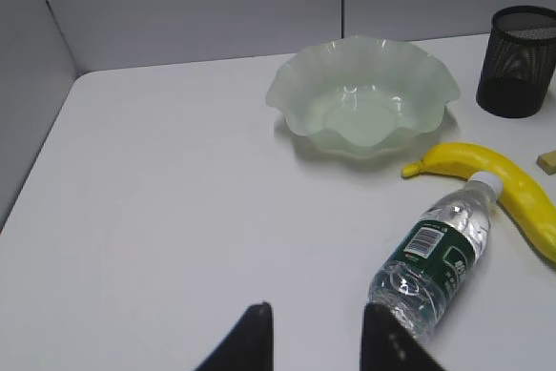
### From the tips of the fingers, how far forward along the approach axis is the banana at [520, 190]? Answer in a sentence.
It's 31.9 cm.

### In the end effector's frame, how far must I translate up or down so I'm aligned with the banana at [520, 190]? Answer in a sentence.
You'd move 6.4 cm down.

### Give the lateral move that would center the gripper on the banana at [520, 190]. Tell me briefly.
19.5 cm to the right.

